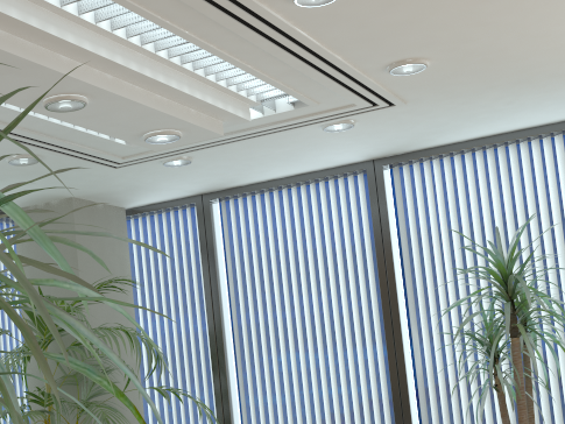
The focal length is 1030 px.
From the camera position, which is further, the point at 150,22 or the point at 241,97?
the point at 241,97

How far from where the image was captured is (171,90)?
17.6ft

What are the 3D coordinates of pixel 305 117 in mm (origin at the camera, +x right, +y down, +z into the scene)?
(141, -591, 6577)

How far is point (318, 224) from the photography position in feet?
27.3

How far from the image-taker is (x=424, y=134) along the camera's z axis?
7.48 m

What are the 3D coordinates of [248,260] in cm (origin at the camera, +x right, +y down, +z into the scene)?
(-28, 40, 854)

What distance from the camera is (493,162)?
784 centimetres

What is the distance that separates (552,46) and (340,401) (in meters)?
3.51

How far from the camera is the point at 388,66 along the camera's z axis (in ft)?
18.9

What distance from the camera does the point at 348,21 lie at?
499cm

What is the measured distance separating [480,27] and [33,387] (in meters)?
4.75

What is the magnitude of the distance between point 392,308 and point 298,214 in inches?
43.9

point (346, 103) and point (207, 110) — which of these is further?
point (346, 103)

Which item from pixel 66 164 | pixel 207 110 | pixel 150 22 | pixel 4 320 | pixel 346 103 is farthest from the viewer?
pixel 4 320

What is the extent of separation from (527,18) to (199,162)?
294cm

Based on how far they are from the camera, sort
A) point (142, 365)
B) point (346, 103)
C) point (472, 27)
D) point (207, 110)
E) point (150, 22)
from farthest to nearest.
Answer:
point (142, 365)
point (346, 103)
point (207, 110)
point (472, 27)
point (150, 22)

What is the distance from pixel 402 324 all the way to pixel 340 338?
53 centimetres

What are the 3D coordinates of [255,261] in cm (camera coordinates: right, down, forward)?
(-22, 41, 853)

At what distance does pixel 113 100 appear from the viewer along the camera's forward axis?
5.13 m

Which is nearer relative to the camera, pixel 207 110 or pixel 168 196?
pixel 207 110

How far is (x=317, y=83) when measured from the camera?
5918 millimetres

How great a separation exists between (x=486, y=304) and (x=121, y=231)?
3.13 meters

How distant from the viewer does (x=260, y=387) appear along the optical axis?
8.38 m
